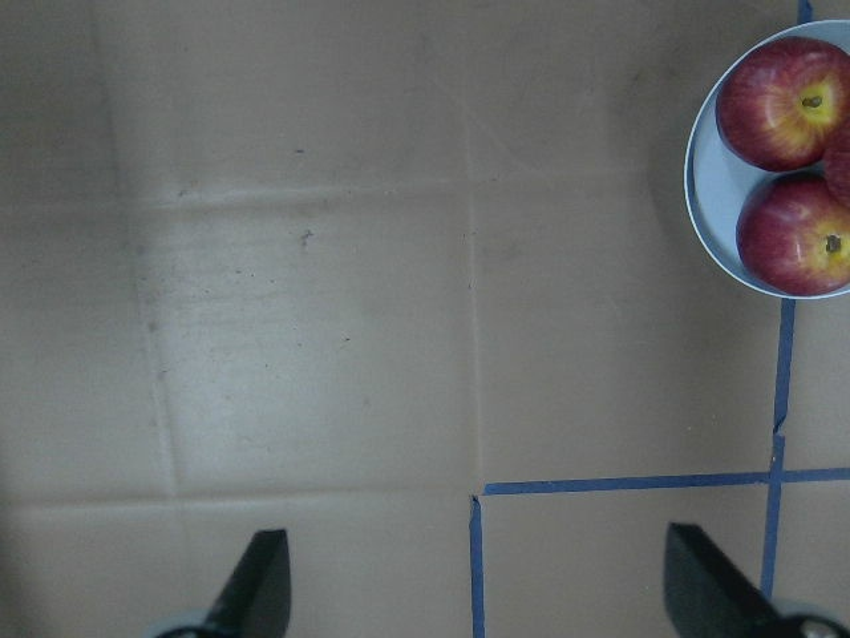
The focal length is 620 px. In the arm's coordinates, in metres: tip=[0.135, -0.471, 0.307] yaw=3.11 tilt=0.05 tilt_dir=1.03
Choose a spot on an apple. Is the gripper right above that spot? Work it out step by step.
Apple: pixel (784, 99)
Where the gripper would land: (456, 337)
Offset right in the image: about 0.191 m
Offset up in the image: about 0.149 m
Image right, in the arm's axes = (cos(yaw), sin(yaw)) = (cos(3.11), sin(3.11)) = (-1.000, 0.032)
Image up, in the arm's axes = (-sin(yaw), cos(yaw)) = (-0.032, -1.000)
Move = offset right * image right + offset up * image up = 0.191 * (-1.000, 0.032) + 0.149 * (-0.032, -1.000) = (-0.196, -0.143) m
New position = tip + move = (0.135, -0.471) + (-0.196, -0.143) = (-0.061, -0.614) m
Length of the move = sqrt((-0.196)^2 + (-0.143)^2) = 0.243 m
Lined up (within 0.02 m)? 0.243 >= 0.02, so no
